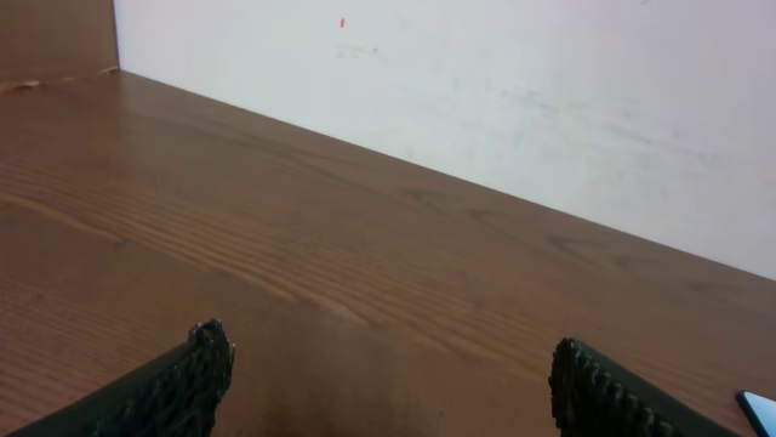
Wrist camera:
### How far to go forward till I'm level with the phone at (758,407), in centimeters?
About 16.9 cm

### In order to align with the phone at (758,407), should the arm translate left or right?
Right

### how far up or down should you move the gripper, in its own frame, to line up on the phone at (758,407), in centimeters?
Down 23.1 cm

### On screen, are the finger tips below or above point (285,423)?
Above

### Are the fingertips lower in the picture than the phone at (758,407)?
No

